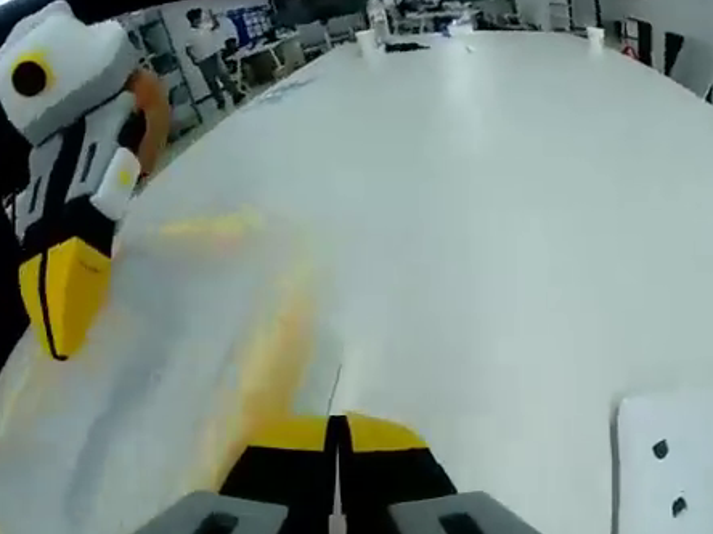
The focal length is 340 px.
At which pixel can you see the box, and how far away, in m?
(172, 358), 0.200 m

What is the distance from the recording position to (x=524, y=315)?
17.4 cm

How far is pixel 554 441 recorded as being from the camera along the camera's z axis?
120 millimetres

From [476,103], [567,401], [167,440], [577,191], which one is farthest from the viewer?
[476,103]

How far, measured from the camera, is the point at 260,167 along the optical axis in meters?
0.399

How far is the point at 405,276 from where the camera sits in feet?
0.705

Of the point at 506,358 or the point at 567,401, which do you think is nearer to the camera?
the point at 567,401

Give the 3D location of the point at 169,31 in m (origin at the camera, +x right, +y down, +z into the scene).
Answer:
(-2.687, -3.514, 3.523)

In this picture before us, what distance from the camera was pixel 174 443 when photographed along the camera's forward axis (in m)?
0.152

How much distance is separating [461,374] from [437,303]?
0.158 ft

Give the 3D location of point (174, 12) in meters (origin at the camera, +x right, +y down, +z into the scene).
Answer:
(-2.689, -3.920, 3.492)

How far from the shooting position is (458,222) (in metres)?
0.244

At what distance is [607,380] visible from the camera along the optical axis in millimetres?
131

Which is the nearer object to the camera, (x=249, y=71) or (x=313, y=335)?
(x=313, y=335)

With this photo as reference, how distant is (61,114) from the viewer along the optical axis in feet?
0.379

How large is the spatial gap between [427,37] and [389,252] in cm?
135.1

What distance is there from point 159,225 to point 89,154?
26.3cm

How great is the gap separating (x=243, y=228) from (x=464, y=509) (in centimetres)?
28.9

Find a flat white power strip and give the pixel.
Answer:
(678, 517)
